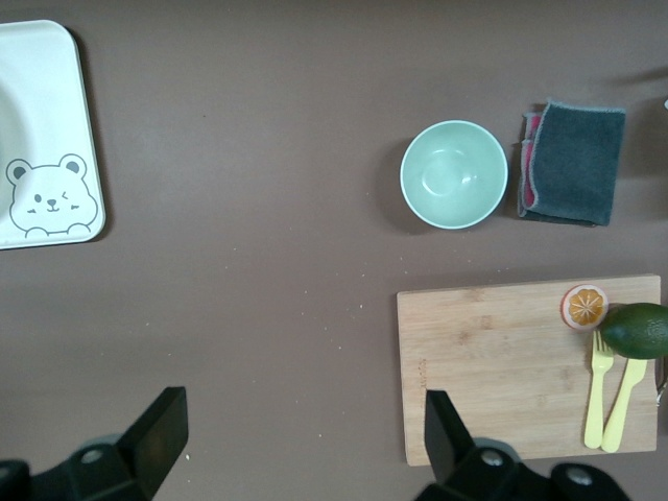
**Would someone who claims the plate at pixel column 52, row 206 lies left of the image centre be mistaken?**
No

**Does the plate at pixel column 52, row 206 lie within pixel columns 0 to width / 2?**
Yes

